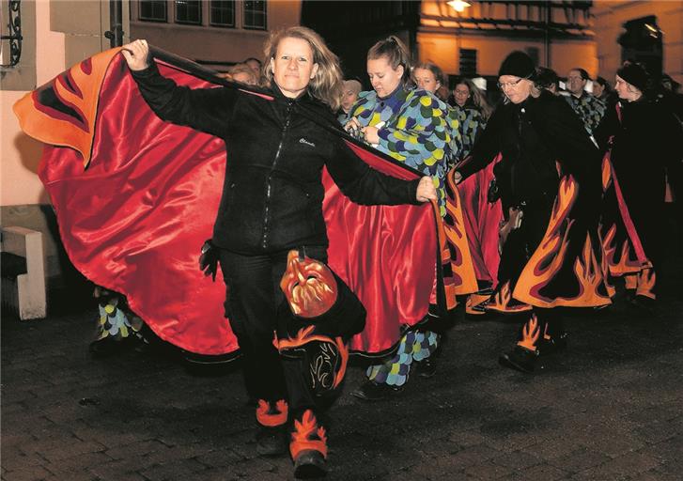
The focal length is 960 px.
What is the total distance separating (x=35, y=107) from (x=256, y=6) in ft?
93.1

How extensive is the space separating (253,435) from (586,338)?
315 cm

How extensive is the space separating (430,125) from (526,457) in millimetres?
1938

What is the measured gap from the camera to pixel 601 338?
22.9 ft

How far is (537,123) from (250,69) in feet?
8.12

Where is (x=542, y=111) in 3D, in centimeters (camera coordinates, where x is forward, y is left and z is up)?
(608, -127, 82)

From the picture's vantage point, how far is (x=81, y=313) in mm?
7773

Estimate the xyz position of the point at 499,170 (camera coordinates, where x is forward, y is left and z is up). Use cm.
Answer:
(635, -104, 46)

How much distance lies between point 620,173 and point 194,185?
4.58 metres

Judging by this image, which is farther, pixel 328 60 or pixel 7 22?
pixel 7 22

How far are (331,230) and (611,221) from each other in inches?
157

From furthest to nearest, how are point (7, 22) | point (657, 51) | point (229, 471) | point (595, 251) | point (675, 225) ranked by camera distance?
point (657, 51) > point (675, 225) > point (7, 22) > point (595, 251) > point (229, 471)

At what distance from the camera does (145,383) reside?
18.9 ft

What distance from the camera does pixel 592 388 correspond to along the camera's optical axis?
18.5 feet

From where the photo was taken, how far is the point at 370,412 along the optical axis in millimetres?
5191

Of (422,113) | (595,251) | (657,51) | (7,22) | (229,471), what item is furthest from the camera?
(657,51)

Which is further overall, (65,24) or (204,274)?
(65,24)

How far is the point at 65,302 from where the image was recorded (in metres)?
8.23

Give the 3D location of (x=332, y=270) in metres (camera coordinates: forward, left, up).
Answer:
(4.67, 0.05, -0.14)

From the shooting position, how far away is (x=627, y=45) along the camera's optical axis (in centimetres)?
1556

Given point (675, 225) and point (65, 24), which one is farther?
point (675, 225)

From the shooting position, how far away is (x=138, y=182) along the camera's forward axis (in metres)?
4.90

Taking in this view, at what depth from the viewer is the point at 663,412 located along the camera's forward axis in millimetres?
5133
